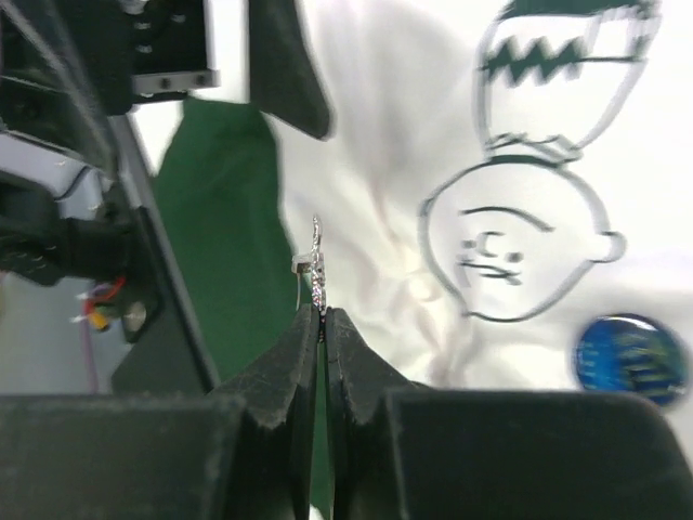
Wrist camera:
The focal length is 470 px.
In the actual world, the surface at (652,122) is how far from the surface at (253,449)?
Straight line: 24.5 cm.
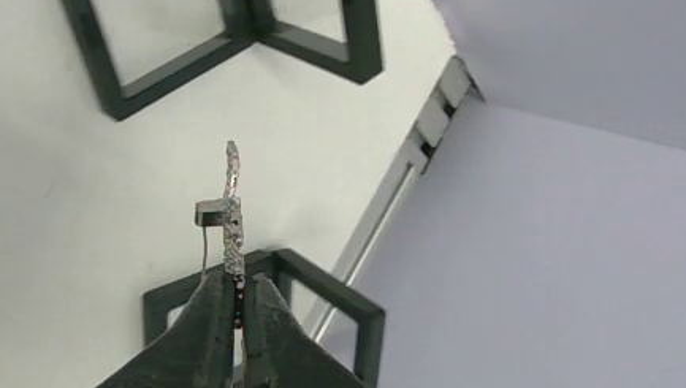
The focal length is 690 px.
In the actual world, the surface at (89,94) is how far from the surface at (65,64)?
Straight line: 1.4 cm.
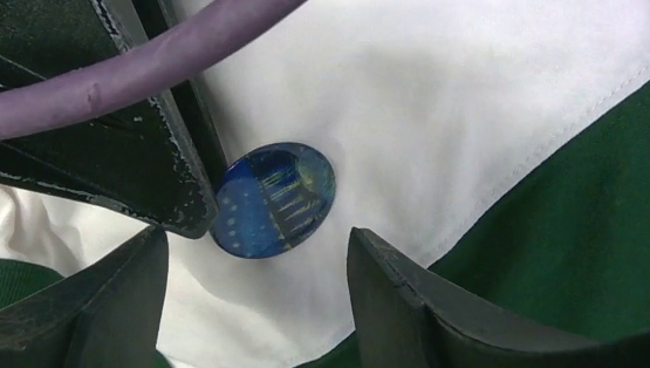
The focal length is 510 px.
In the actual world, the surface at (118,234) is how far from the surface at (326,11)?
Straight line: 10.8 cm.
